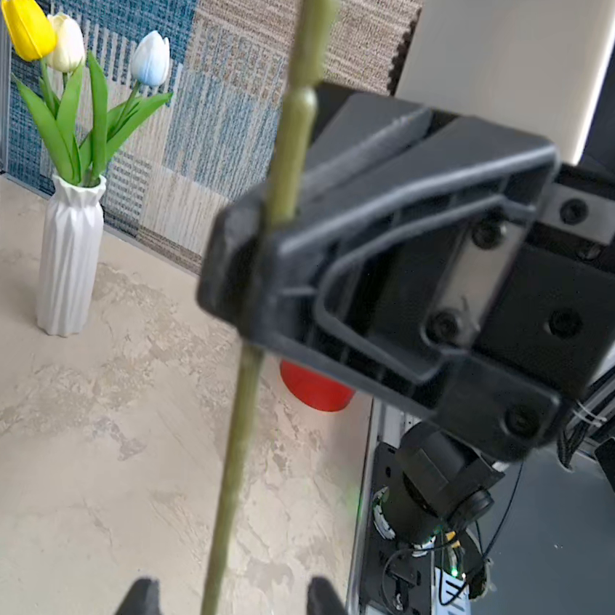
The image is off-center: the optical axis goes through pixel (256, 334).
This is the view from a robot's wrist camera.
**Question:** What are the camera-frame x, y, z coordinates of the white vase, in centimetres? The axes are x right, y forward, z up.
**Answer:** (-16.5, 49.1, 9.2)

